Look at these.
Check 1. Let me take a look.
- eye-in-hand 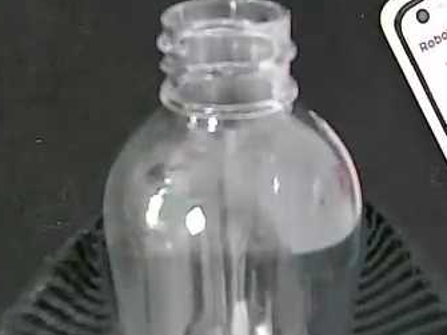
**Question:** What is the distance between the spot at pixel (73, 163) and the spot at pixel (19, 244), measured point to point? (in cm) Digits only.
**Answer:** 3.0

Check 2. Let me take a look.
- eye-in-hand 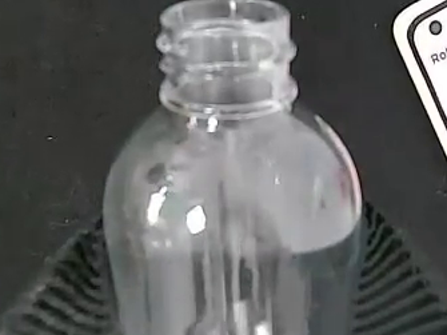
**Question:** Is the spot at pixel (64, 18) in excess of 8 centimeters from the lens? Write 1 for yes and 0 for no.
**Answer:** 1

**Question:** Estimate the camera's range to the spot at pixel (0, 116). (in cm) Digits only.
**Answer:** 19.0

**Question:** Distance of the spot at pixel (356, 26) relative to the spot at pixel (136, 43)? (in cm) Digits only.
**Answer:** 7.4

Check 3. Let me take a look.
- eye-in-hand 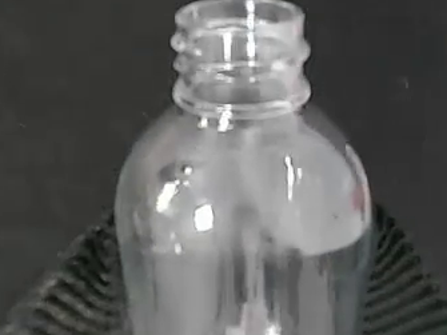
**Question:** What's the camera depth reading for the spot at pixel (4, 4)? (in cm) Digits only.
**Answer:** 20.1

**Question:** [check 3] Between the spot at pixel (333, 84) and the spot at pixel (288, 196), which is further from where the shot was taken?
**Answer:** spot at pixel (333, 84)

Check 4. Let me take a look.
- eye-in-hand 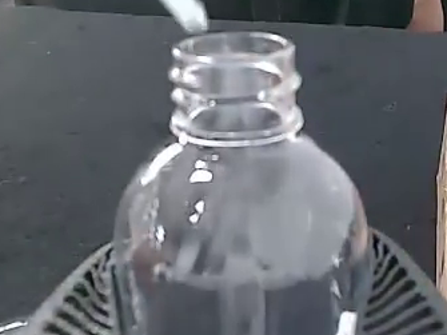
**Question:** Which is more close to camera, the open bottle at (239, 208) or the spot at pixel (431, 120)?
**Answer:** open bottle at (239, 208)

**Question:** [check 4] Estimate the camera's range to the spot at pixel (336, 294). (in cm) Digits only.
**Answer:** 10.0

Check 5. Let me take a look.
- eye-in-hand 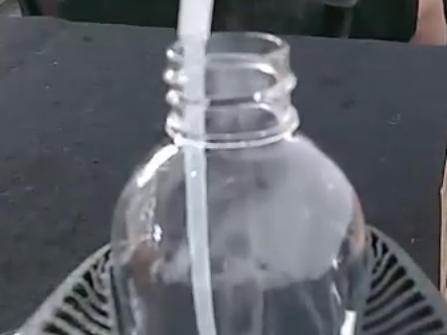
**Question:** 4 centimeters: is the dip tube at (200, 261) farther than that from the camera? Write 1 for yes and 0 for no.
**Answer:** 1

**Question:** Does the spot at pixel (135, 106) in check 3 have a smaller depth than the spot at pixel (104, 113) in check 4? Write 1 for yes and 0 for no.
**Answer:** 1

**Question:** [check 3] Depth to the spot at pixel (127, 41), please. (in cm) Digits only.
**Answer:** 20.6

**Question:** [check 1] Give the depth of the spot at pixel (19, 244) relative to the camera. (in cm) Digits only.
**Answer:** 19.8

